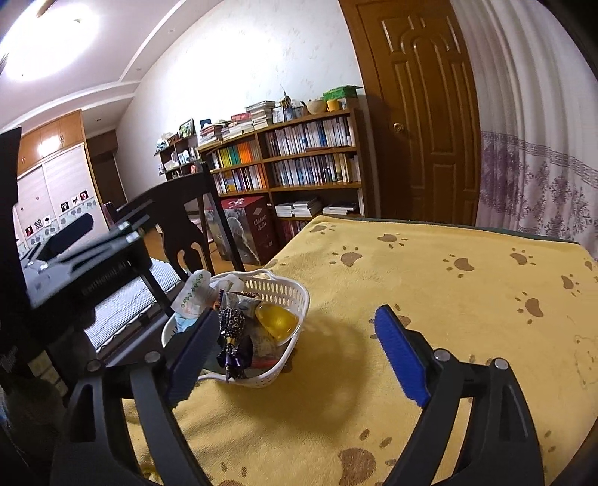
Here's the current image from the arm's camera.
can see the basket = yes
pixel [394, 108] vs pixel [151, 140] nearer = pixel [394, 108]
